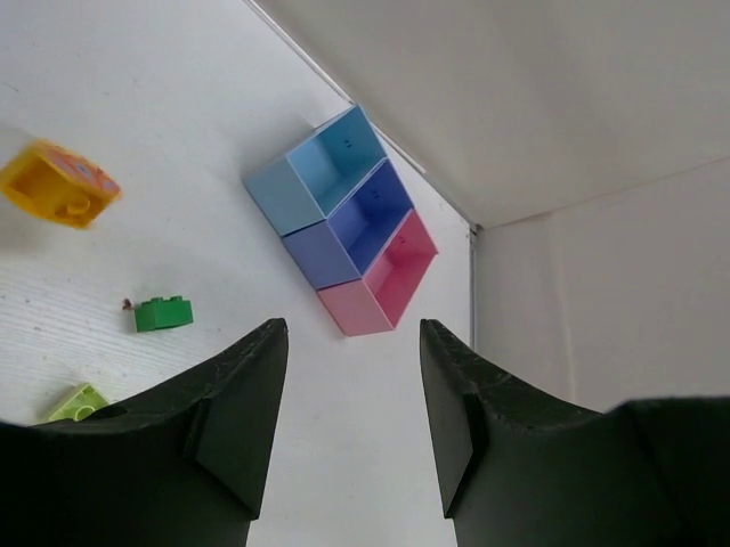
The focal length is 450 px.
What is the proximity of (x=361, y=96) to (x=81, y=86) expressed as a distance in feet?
1.365

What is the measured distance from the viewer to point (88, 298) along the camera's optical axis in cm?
33.2

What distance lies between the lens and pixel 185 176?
41.8cm

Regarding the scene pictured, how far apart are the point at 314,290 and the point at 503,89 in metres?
0.410

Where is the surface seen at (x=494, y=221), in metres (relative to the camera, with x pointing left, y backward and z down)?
(-0.268, -0.948, -0.124)

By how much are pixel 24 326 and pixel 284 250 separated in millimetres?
252

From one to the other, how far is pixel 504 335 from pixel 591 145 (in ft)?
1.199

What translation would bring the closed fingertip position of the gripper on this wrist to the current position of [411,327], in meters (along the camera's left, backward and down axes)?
(-0.069, -0.514, 0.055)

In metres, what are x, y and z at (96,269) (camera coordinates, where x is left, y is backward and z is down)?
(0.209, -0.341, -0.008)

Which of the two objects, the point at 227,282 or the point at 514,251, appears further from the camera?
the point at 514,251

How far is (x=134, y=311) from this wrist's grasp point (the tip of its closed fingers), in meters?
0.276

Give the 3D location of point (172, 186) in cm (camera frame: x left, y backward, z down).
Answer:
(17.9, -40.6, -8.6)

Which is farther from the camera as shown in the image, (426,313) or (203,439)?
(426,313)

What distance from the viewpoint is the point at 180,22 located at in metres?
0.451

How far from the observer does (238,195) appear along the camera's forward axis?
46.3 cm

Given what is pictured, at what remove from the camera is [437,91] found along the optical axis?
66.5 centimetres

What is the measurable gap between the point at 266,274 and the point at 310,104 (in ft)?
0.842

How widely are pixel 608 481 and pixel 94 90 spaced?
1.470ft

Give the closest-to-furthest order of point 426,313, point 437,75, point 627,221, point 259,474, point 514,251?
1. point 259,474
2. point 437,75
3. point 426,313
4. point 627,221
5. point 514,251

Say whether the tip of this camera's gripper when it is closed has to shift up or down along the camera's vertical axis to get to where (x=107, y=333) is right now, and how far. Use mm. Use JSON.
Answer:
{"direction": "down", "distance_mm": 25}

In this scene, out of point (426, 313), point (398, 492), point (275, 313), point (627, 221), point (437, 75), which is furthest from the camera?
point (627, 221)

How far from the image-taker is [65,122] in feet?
1.131

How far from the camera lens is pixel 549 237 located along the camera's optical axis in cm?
87.4

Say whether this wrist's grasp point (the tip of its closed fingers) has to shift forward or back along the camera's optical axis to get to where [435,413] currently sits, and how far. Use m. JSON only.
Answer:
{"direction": "back", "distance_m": 0.032}

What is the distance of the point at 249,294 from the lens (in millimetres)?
448

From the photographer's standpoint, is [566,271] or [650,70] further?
[566,271]

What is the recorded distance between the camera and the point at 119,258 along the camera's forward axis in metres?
0.356
